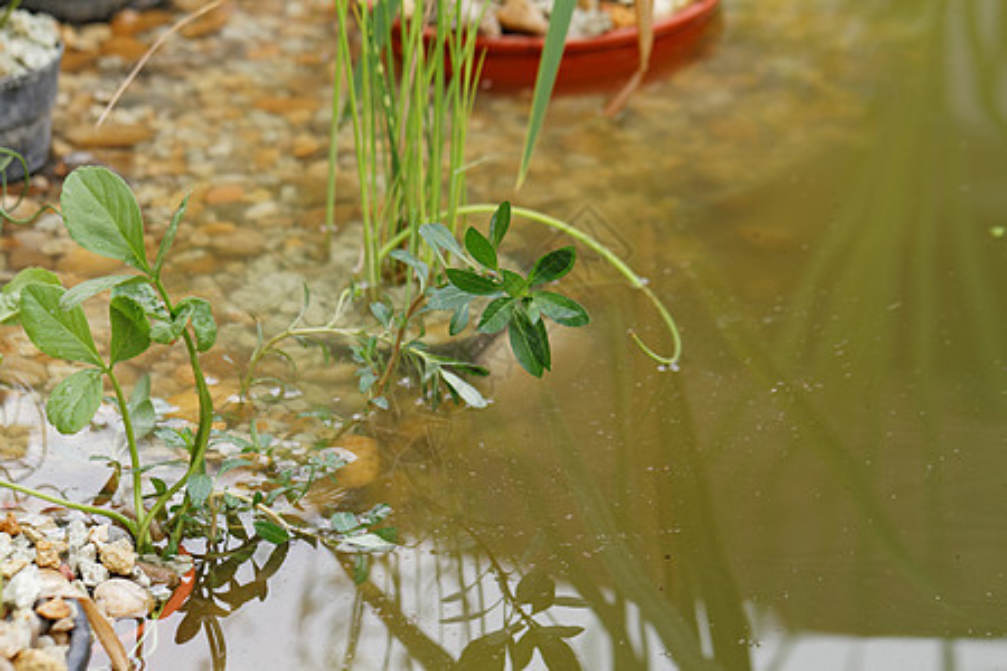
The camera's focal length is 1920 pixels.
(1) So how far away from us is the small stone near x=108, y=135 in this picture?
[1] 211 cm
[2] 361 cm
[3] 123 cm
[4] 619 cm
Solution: 3
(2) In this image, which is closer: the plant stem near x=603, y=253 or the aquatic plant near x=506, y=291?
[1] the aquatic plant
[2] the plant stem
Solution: 1
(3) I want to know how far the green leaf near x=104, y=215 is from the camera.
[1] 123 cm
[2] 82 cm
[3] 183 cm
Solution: 2
